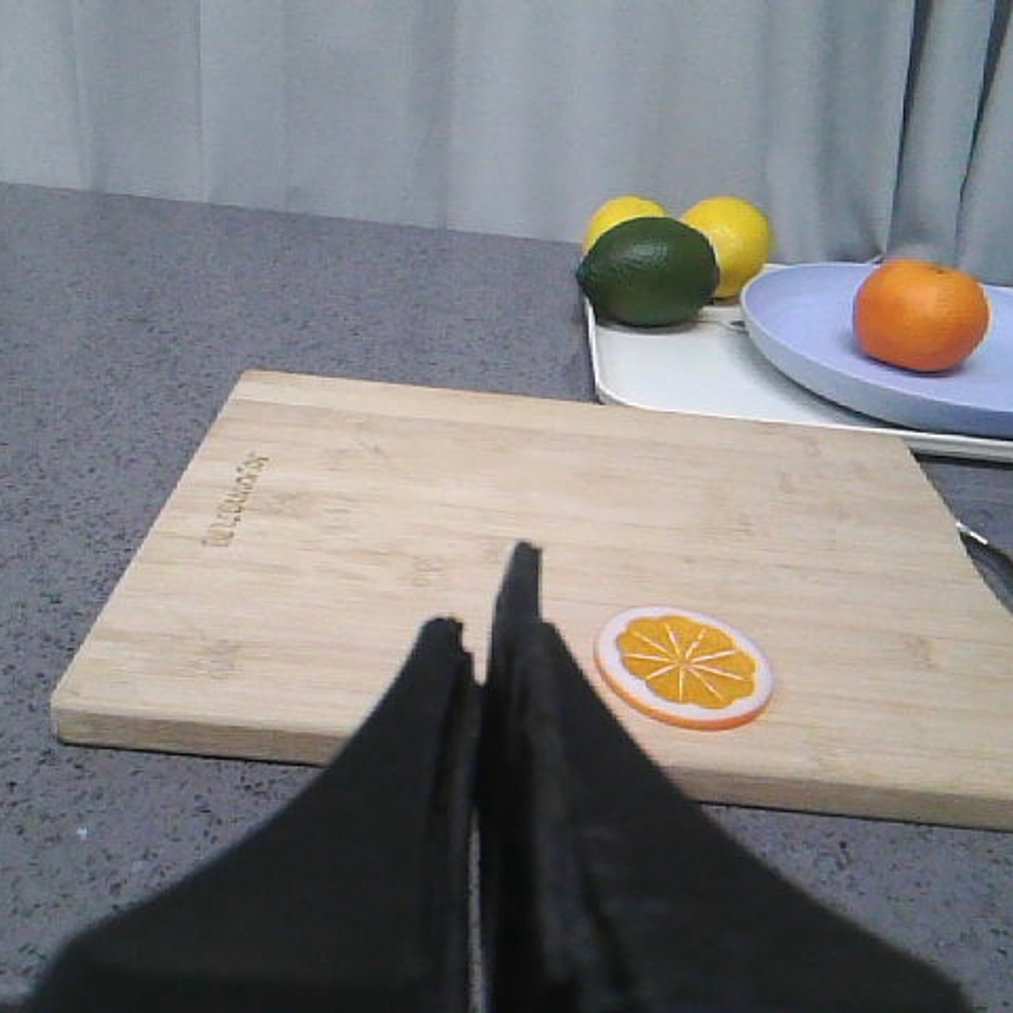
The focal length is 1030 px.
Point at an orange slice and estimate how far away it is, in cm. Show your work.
Location: (674, 663)
Edge pixels: (598, 636), (766, 699)
Size in pixels = √((766 - 598)² + (699 - 636)²) = 179 px
Physical size ≈ 5.8 cm
Distance = focal length · physical size / size in pixels = 1030 · 5.8 / 179 = 33.4 cm
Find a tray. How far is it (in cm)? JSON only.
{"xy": [697, 370], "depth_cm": 61.1}
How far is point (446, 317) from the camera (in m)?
0.65
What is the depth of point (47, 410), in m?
0.50
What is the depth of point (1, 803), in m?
0.29
